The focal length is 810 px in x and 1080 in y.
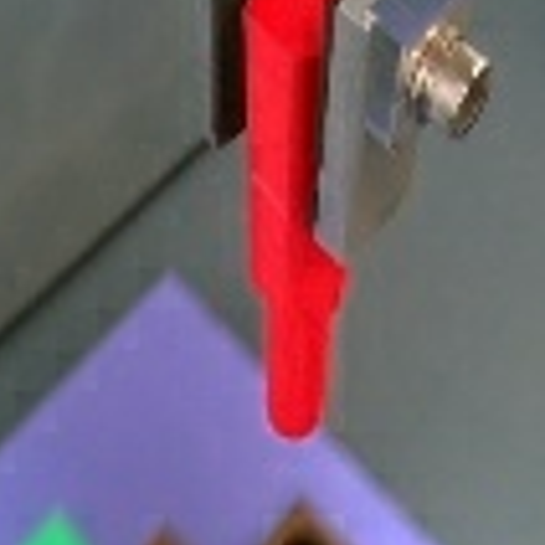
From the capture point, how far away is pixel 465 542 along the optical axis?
1.183 feet

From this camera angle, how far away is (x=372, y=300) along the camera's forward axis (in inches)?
16.81

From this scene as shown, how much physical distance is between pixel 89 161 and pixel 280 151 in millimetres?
310

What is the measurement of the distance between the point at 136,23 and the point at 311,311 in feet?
1.02

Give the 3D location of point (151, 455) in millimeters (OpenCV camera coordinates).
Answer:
(-48, 55, 319)

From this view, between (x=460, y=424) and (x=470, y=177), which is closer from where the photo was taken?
(x=460, y=424)

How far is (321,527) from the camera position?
0.965ft

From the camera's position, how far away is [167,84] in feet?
1.51

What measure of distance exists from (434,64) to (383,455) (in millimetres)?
288

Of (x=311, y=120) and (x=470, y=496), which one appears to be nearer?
(x=311, y=120)

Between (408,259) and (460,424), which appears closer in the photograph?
(460,424)

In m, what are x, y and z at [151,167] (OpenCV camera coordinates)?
(-0.068, -0.044, 0.454)

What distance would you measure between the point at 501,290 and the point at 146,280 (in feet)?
0.62

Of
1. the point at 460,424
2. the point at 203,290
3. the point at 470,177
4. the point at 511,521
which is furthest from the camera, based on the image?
the point at 470,177

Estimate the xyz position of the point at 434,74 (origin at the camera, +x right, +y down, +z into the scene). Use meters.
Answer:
(0.021, -0.020, 0.108)

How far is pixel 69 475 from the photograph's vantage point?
31.4 cm

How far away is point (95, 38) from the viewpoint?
436 mm

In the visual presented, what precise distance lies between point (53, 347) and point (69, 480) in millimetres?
107

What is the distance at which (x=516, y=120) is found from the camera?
1.624 ft

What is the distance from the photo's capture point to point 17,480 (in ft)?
1.02

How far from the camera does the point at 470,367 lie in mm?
407

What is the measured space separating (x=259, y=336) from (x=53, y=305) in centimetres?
11.0

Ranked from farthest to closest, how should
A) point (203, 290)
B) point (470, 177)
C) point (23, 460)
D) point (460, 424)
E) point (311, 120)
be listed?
point (470, 177) → point (203, 290) → point (460, 424) → point (23, 460) → point (311, 120)
